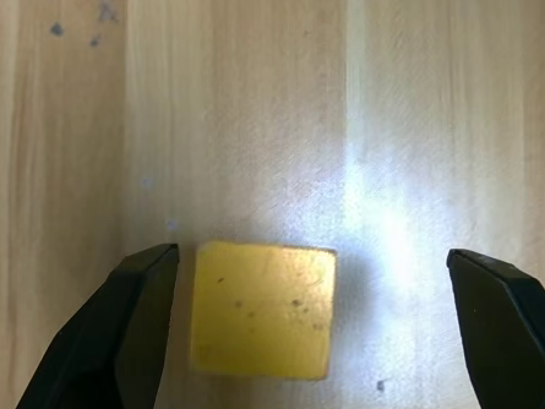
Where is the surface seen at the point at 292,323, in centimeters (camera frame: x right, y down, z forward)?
(0.5, 3.0, 11.8)

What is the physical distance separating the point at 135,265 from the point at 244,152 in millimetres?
73

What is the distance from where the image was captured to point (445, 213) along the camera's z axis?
169 mm

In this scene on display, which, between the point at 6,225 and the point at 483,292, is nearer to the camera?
the point at 483,292

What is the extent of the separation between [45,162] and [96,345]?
0.345ft

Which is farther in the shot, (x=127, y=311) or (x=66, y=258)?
(x=66, y=258)

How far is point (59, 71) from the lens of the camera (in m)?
0.170

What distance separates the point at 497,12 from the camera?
0.586 feet

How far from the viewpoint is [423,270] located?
16.6cm

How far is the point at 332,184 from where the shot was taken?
0.554 ft

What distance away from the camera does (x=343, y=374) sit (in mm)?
162

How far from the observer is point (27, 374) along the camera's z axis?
158 mm

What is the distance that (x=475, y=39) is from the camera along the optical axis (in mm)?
177

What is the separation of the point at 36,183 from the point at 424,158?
13.4cm

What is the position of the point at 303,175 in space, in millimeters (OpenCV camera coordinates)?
(11, -10, 169)

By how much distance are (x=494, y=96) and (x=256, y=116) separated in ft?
0.282

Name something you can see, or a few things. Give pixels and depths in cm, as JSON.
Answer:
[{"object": "yellow block", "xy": [265, 307], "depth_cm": 11.9}]
